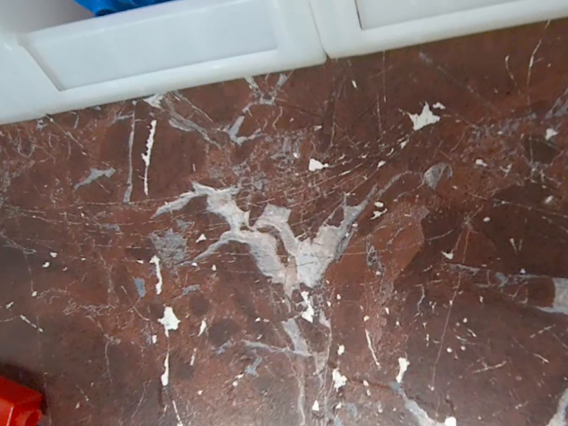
How much distance separates the camera from the table located at <459, 276>, in centimeters?

18.3

Work out which of point <243, 243> and point <502, 103> is closer to the camera.

point <502, 103>

How far from the camera would you say point <544, 244> is, in centimeters?

17.1

What depth would a depth sensor at the camera report for point <344, 66>, in centimeters?

20.5

In this picture, how far from the camera is point <21, 24>, in centimeters?

20.5

Tell me how far into the scene point <61, 21> sits, measured from the camera. I need it in centimeters.

22.3

